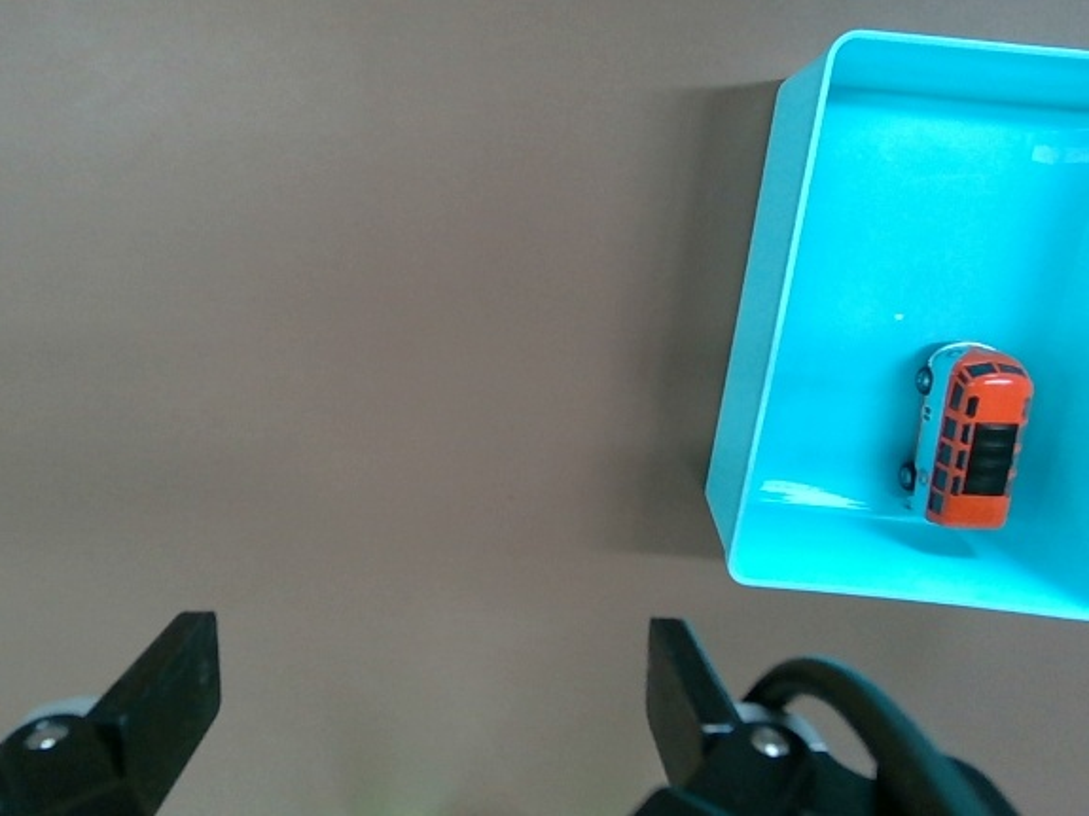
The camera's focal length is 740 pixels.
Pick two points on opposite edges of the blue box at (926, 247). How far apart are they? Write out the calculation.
True size ≈ 32.1 cm
Endpoints: (893, 597), (946, 39)
Size in pixels = √((946 - 893)² + (597 - 39)²) = 561 px
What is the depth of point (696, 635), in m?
0.574
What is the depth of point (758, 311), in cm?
45.6
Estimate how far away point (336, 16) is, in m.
0.473
